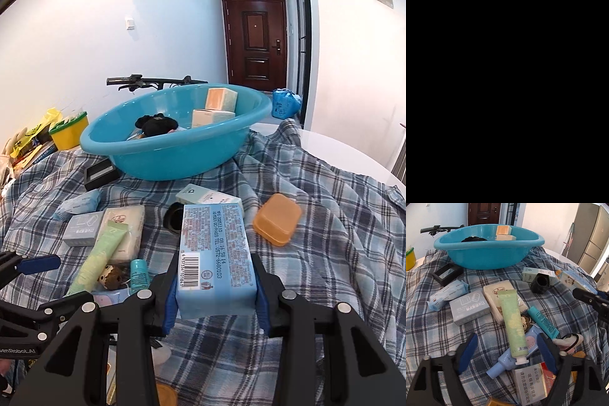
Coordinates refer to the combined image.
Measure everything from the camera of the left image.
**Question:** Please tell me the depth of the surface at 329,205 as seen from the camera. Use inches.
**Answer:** 7.8 inches

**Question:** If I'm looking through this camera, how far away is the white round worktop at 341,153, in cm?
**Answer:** 31.8 centimeters

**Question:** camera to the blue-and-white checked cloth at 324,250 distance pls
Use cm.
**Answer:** 17.3 centimeters

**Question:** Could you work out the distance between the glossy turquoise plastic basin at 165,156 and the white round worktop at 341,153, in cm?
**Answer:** 35.0 centimeters

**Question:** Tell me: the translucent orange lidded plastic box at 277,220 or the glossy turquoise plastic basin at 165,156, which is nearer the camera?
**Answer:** the translucent orange lidded plastic box

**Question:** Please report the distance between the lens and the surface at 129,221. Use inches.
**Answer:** 8.5 inches

